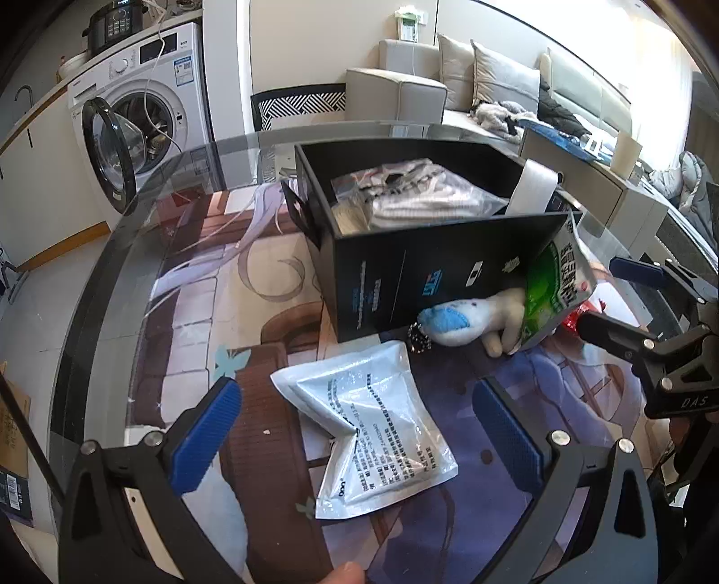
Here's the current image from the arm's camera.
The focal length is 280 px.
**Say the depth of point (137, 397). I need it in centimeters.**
12.1

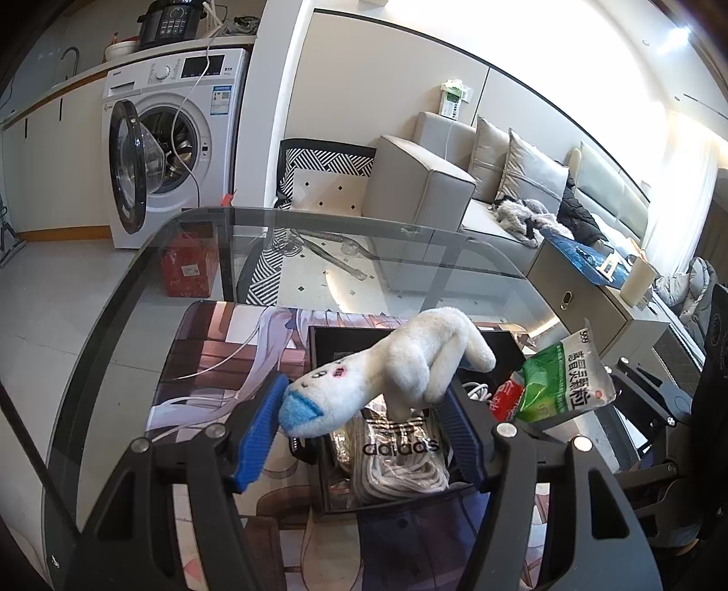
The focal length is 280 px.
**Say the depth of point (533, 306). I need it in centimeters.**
44.0

